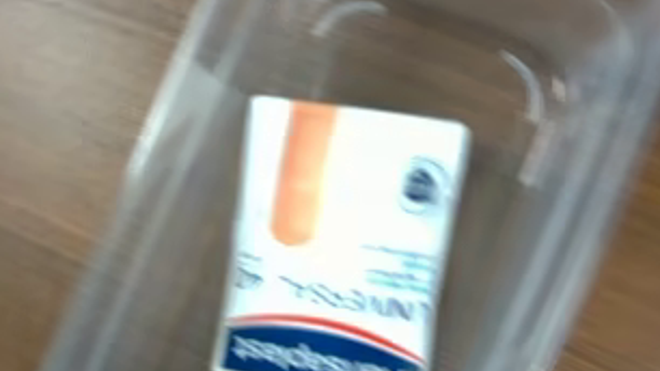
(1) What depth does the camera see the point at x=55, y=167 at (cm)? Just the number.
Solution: 31.0
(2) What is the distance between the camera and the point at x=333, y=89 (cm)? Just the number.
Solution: 30.3
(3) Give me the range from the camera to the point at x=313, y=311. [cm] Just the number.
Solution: 25.1
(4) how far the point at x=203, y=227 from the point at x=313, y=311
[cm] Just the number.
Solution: 7.7
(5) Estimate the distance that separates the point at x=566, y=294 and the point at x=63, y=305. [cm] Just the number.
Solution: 21.3
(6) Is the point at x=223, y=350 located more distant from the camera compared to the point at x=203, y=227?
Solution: No
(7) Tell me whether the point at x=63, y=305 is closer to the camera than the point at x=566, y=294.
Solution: No
